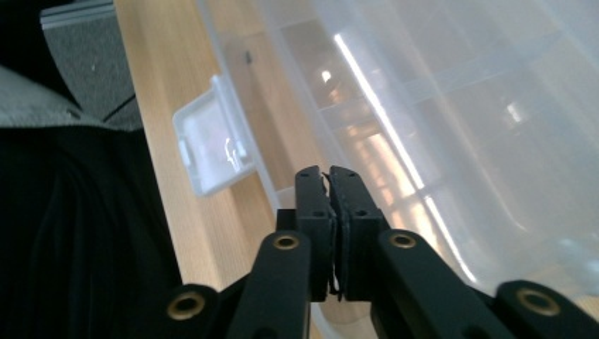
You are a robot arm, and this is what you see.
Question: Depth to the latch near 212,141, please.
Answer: Roughly 213 millimeters

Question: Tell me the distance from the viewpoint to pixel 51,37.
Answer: Roughly 1071 millimeters

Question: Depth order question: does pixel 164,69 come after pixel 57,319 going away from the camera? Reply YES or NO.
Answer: YES

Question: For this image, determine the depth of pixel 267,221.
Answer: Roughly 265 millimeters

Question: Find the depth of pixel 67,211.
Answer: Roughly 271 millimeters

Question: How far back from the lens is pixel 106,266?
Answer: Roughly 270 millimeters

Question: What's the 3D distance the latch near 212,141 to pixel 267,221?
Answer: Roughly 89 millimeters

